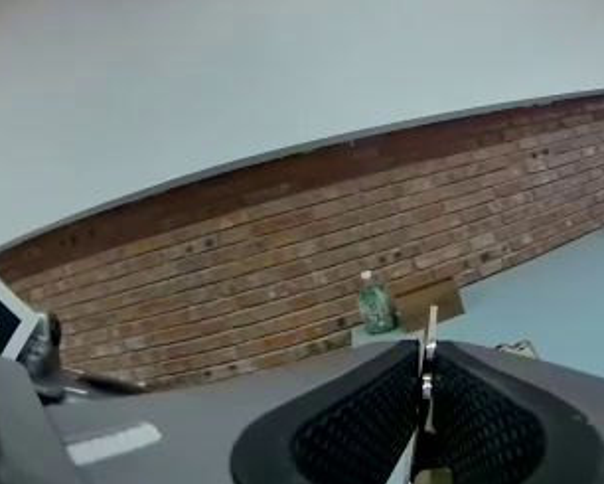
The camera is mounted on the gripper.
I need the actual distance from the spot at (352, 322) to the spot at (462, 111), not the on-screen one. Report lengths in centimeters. approx 87.8 centimeters
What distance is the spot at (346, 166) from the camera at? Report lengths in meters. The camera is 1.068 meters from the spot at (346, 166).
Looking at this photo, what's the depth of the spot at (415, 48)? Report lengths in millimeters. Around 882 millimeters.
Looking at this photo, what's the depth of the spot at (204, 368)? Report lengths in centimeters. 116.5 centimeters from the camera.
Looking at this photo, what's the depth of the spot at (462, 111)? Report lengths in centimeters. Close to 88.7 centimeters.
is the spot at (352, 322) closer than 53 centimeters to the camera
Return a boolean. False
